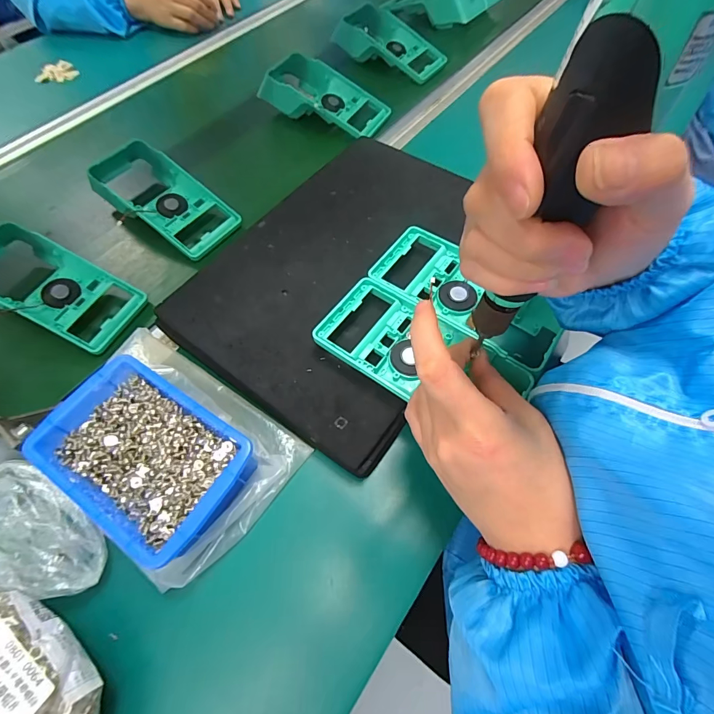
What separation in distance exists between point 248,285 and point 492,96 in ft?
0.92

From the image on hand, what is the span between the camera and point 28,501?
0.28 meters

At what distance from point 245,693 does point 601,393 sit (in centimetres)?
31.6

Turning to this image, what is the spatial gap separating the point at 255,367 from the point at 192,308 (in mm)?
92

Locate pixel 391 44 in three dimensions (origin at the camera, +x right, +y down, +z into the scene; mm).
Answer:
(57, -512, 622)

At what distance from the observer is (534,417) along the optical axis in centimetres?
22.8

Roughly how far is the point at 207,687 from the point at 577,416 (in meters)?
0.31

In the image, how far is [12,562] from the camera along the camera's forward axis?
0.845 ft

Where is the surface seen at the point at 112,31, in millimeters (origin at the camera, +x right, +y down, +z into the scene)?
(-448, -596, 697)

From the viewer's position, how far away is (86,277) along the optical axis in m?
0.41

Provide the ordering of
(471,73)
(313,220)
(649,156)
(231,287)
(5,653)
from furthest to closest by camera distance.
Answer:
(471,73), (313,220), (231,287), (5,653), (649,156)

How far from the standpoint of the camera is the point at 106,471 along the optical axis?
29.0 centimetres

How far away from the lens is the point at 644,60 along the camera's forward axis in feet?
0.36

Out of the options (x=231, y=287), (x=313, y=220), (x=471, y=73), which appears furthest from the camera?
(x=471, y=73)

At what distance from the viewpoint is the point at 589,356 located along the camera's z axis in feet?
0.81

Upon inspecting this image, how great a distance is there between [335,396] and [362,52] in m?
0.62

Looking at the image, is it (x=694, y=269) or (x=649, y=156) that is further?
(x=694, y=269)

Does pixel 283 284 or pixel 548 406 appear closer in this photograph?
pixel 548 406

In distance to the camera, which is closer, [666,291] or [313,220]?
[666,291]

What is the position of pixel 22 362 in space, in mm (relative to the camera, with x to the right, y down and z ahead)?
(-353, 6, 401)

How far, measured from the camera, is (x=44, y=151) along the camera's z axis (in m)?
0.55

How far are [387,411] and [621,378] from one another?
158 mm

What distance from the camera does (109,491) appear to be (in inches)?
11.15
